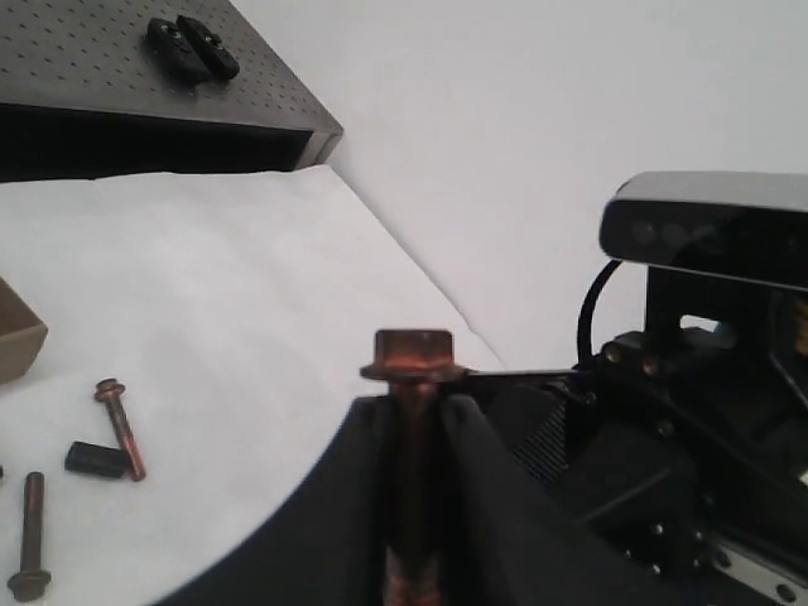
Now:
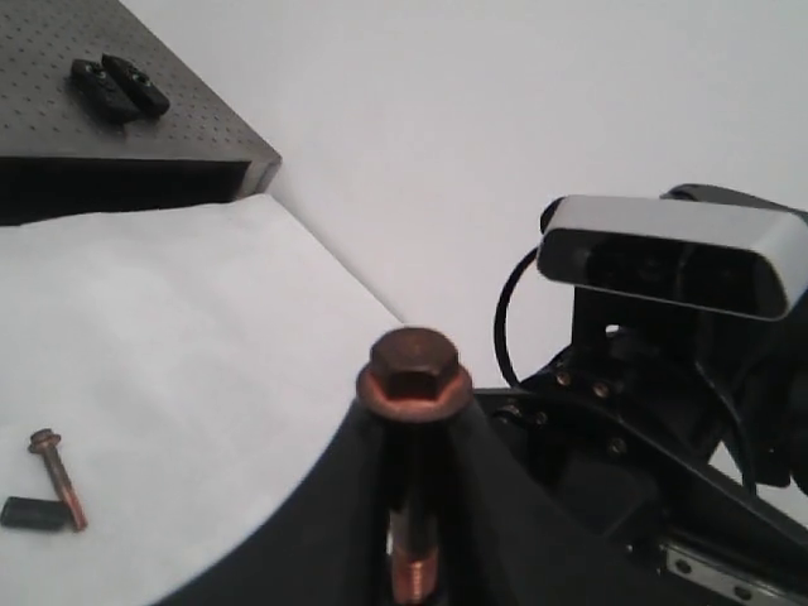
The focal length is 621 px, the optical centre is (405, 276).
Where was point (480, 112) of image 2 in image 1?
[552, 94]
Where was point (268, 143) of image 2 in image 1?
[330, 113]
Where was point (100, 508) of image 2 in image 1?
[158, 460]
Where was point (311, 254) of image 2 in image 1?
[366, 228]
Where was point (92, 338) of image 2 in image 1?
[157, 295]
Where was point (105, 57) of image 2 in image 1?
[180, 18]
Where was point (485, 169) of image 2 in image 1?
[552, 153]
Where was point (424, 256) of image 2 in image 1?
[481, 239]
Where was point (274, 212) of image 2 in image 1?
[333, 184]
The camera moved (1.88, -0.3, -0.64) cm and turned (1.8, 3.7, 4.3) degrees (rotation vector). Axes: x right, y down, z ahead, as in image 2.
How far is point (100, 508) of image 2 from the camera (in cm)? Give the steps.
In image 1: (158, 460)
Lens distortion: small
Without the rotation = (158, 460) rotated by (-1.8, -3.7, -4.3) degrees = (123, 507)
Shift in x = 123 - 100 = 23 px
Pixels from centre = 123 - 405 = -282 px
Depth = (focal length · move right - pixels from centre · move ahead) / shift = (621 · 1.88 - (-282) · (-0.64)) / 23 = (1167.48 - 180.48) / 23 = 987 / 23 = 42.9 cm
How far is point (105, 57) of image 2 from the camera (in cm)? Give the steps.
In image 1: (180, 18)
Lens distortion: small
Without the rotation = (180, 18) rotated by (-1.8, -3.7, -4.3) degrees = (118, 53)
Shift in x = 118 - 105 = 13 px
Pixels from centre = 118 - 405 = -287 px
Depth = (focal length · move right - pixels from centre · move ahead) / shift = (621 · 1.88 - (-287) · (-0.64)) / 13 = (1167.48 - 183.68) / 13 = 983.8 / 13 = 75.7 cm
